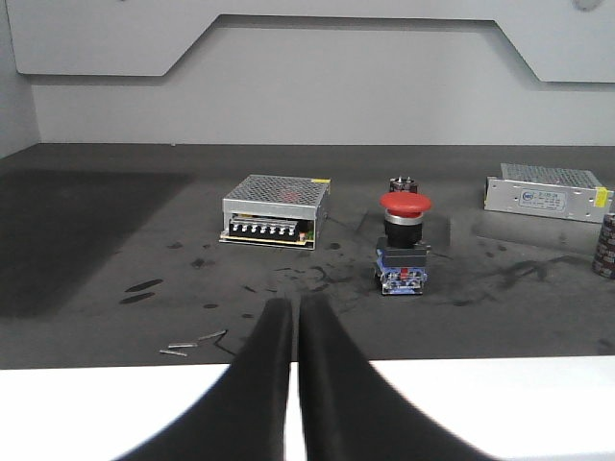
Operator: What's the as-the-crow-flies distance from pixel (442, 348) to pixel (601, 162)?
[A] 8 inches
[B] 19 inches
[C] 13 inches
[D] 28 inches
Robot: D
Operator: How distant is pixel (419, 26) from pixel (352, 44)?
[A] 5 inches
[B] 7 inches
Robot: A
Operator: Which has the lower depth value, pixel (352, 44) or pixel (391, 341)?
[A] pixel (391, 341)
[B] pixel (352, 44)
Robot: A
